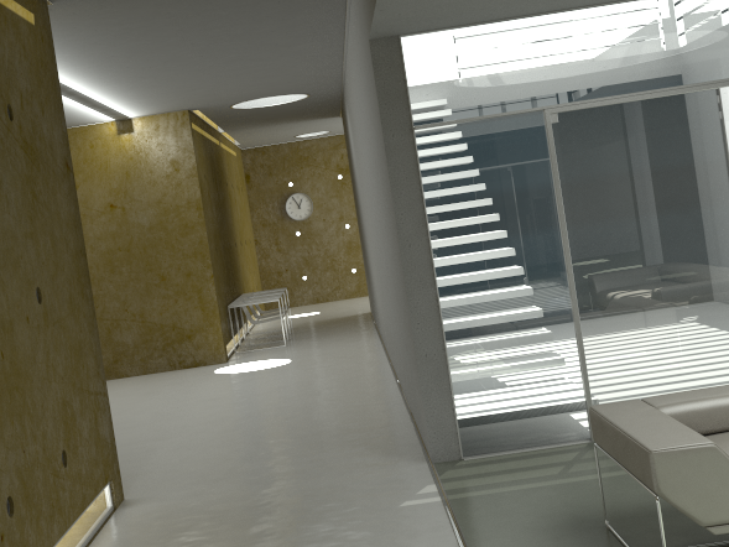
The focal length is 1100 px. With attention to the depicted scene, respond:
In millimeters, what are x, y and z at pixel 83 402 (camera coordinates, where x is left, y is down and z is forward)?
(1678, 773, 6496)

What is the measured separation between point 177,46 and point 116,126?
15.8ft

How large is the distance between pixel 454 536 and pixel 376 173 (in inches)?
148

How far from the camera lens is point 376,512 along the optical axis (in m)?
6.04

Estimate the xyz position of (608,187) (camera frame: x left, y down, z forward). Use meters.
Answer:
(-1.51, -0.54, 6.91)

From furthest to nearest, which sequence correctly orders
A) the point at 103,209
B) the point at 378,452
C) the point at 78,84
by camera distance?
the point at 103,209 → the point at 78,84 → the point at 378,452

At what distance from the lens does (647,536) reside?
5.03 metres

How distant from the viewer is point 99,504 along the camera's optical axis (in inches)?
263

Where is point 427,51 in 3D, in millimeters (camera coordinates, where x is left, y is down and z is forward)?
(-394, -1393, 6880)

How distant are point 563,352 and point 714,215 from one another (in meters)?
1.26

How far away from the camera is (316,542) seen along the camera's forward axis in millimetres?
5634

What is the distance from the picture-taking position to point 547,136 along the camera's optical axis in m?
6.88

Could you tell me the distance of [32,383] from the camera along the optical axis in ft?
18.1

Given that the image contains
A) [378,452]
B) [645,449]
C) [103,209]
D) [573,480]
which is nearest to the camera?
[645,449]

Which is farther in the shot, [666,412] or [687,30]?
[687,30]

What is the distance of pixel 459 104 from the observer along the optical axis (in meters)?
6.90

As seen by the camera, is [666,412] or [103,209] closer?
[666,412]

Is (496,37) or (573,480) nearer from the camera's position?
(573,480)

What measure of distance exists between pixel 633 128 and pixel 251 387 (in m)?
5.82

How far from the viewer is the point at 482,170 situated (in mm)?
6927

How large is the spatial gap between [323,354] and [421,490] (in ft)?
23.6

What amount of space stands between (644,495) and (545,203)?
6.68 feet

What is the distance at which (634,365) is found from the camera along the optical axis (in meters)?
6.97
